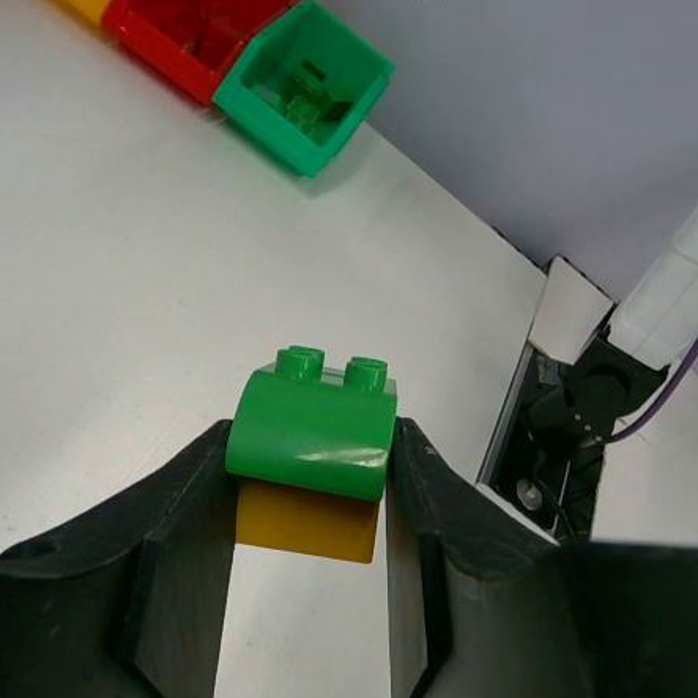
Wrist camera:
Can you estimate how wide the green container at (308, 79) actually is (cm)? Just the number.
12.5
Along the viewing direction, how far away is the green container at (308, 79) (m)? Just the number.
0.651
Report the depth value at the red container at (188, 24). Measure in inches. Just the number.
23.8
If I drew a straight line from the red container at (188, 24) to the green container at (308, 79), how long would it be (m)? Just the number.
0.131
